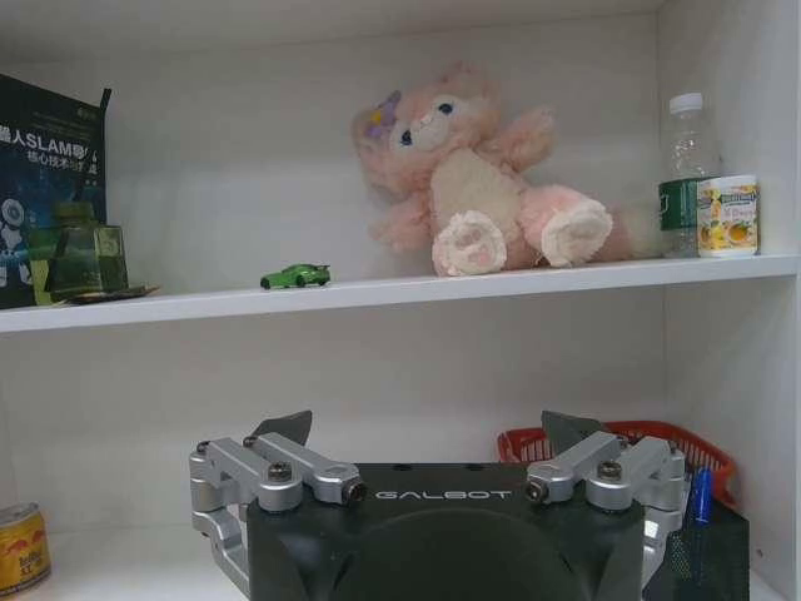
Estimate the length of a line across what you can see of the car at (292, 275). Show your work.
Actual size ≈ 7.8 cm
Edge pixels: (261, 278), (330, 273)
Apparent size = √((330 − 261)² + (278 − 273)²) = 69 px
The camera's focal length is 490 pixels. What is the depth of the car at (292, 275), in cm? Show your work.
Distance = focal length × actual size / apparent size = 490 × 7.8 / 69 = 55.4 cm
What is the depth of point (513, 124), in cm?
56.4
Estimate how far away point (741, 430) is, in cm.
53.8
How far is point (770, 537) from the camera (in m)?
0.505
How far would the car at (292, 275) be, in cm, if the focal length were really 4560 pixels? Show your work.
Distance = focal length × actual size / apparent size = 4560 × 7.8 / 69 = 515.5 cm
